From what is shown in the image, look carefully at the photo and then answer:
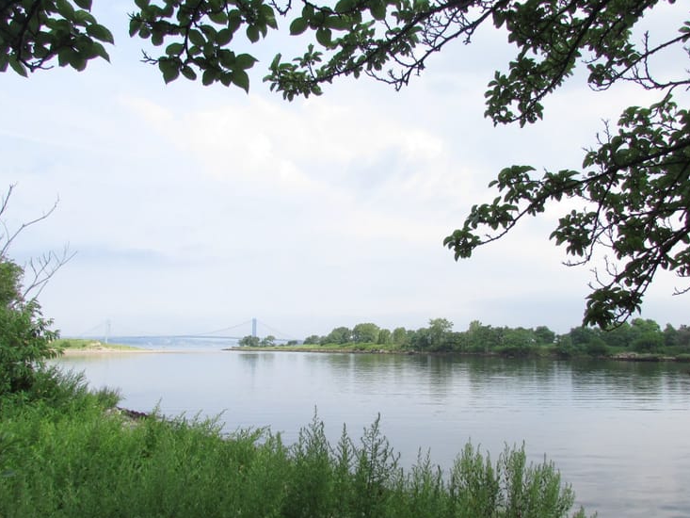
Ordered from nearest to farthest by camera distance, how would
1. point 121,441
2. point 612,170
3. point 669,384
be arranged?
point 612,170
point 121,441
point 669,384

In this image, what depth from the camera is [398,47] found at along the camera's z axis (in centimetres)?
473

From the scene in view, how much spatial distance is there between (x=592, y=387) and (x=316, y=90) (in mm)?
46687

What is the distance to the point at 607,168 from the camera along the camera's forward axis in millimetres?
5427

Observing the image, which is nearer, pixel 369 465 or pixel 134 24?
pixel 134 24

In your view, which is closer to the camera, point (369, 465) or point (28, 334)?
point (369, 465)

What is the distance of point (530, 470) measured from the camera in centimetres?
788

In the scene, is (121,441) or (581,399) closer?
(121,441)

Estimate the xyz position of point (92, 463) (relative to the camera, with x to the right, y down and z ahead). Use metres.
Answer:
(-2.95, 2.41, 6.03)

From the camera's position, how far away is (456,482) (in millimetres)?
7266

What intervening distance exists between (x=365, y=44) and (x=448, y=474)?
1122 centimetres

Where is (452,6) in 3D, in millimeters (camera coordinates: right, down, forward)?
(839, -1953, 3972)

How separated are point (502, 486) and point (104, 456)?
743 centimetres

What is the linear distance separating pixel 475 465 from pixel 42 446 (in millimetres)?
6487

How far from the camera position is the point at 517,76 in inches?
231

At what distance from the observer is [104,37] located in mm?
3042

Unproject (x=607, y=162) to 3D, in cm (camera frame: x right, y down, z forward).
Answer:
(290, -106, 549)

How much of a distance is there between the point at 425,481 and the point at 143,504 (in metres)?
3.02

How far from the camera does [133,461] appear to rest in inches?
265

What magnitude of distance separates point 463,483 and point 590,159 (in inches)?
227

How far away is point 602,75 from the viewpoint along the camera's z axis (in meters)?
5.91

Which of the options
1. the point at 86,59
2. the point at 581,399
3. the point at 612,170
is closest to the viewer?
the point at 86,59

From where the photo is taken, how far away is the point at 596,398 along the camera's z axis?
3567 centimetres
